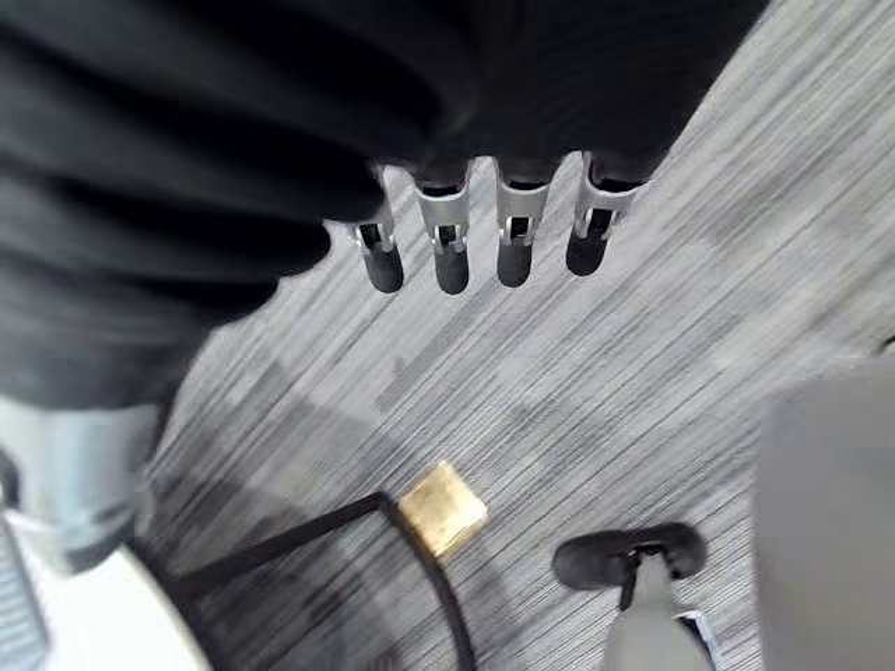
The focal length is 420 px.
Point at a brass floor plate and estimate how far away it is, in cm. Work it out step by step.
Position in the image: (439, 510)
Endpoints: (418, 482), (467, 539)
Apparent size = √((467 - 418)² + (539 - 482)²) = 75 px
True size ≈ 10.8 cm
Depth = focal length × true size / apparent size = 420 × 10.8 / 75 = 60.5 cm
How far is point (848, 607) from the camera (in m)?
0.116
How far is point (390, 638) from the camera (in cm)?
66.0
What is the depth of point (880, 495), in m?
0.123
